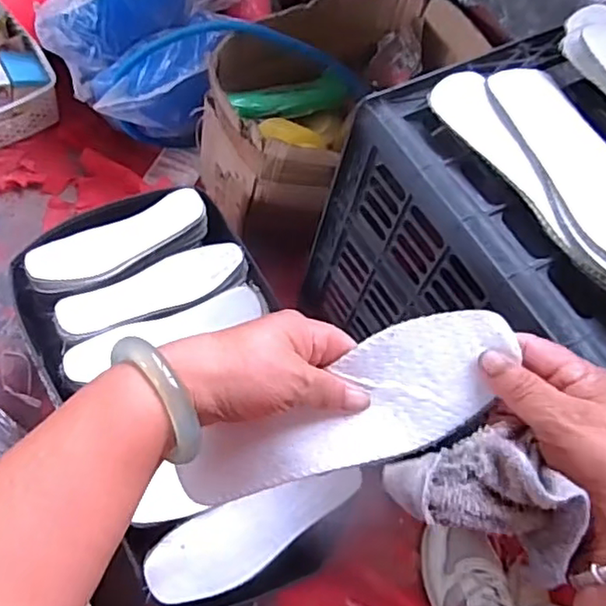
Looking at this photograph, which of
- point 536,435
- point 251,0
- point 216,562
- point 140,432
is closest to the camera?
point 140,432

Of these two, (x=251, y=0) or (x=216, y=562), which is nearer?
(x=216, y=562)

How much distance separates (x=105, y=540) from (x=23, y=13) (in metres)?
0.996

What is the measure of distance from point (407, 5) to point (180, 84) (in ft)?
1.186

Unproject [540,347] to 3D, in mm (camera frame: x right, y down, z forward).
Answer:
(133, 25, 365)

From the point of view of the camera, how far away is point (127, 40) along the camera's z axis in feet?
2.874

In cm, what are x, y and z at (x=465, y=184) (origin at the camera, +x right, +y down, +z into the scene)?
(12.5, -9.3, 49.2)

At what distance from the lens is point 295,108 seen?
885 millimetres

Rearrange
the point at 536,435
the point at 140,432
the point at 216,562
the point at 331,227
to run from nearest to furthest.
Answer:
the point at 140,432, the point at 536,435, the point at 216,562, the point at 331,227

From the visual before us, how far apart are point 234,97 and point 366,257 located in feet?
1.192

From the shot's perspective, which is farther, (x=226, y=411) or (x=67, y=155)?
(x=67, y=155)

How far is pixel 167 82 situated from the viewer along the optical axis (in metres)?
0.895

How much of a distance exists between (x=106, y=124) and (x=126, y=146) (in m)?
0.057

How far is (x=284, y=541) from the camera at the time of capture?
616 millimetres

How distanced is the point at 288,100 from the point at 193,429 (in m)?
0.668

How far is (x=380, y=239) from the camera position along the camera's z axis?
0.589 metres

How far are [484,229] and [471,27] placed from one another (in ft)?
1.879

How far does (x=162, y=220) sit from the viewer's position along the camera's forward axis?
76.2 centimetres

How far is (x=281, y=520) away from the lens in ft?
2.044

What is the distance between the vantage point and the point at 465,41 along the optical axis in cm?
91.3

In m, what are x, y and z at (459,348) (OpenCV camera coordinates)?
(0.089, 0.026, 0.367)

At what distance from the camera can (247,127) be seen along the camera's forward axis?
0.739 meters

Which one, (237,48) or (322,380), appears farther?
(237,48)
